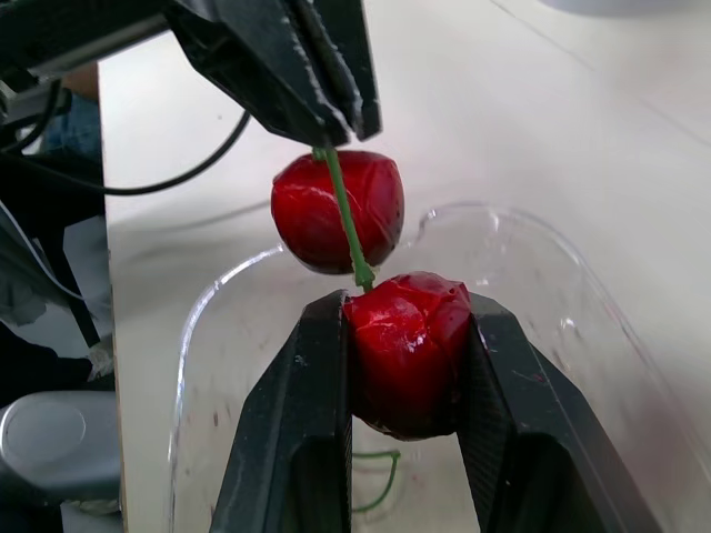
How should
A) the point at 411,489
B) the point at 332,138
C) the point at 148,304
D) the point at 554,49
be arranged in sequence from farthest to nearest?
the point at 554,49
the point at 148,304
the point at 411,489
the point at 332,138

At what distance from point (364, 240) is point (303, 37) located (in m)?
0.039

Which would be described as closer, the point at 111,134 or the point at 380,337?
the point at 380,337

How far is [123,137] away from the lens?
38.4 centimetres

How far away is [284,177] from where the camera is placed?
93 mm

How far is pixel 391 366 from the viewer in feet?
0.235

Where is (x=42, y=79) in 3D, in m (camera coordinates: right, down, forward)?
(-0.079, -0.047, 0.108)

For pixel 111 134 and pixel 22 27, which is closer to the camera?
pixel 22 27

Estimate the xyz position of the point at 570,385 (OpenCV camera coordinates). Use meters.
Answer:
(0.031, 0.017, 0.063)

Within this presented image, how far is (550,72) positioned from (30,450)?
0.513 meters

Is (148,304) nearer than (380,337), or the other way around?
(380,337)

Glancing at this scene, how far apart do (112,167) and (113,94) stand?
111mm

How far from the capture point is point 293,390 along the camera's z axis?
0.206 ft

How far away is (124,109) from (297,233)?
1.322ft

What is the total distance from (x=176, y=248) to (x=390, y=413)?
261 mm

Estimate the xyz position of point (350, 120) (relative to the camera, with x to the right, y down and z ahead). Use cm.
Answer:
(-0.1, -2.1, 6.1)

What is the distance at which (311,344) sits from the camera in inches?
2.82

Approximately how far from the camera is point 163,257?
296 millimetres

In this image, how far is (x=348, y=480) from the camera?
0.063 metres

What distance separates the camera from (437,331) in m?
0.072

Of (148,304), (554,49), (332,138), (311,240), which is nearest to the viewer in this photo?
(332,138)

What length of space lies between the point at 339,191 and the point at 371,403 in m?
0.040

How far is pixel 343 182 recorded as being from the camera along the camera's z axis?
3.43 inches
